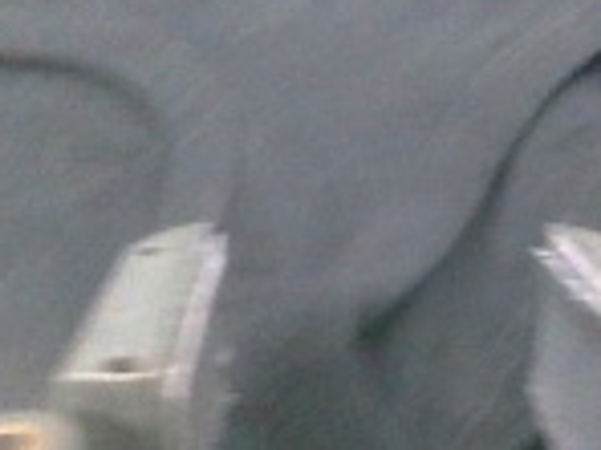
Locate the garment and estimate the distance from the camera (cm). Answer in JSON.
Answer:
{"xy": [416, 14], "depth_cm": 21.7}

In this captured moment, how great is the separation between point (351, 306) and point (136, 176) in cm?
6.9

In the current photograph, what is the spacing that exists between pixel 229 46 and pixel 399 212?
72 millimetres

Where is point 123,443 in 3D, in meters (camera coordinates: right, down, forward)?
(-0.015, 0.018, 0.074)

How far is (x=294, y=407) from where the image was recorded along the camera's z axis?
0.158 m

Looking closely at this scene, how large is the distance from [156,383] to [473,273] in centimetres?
11.0

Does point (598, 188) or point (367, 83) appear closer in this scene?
point (598, 188)

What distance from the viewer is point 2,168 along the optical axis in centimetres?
22.0

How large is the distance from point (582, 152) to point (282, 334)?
0.073 metres

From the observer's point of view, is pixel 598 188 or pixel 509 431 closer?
pixel 509 431

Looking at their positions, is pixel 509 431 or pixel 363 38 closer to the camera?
pixel 509 431

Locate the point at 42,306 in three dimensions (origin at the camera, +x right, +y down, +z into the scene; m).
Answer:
(-0.056, 0.018, 0.192)

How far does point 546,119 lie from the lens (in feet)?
0.621

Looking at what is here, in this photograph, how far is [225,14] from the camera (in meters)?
0.233

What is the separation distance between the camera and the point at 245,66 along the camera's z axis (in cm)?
22.1

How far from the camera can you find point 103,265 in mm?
194

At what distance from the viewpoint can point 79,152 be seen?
0.717 ft

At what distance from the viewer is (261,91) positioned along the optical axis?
0.216m
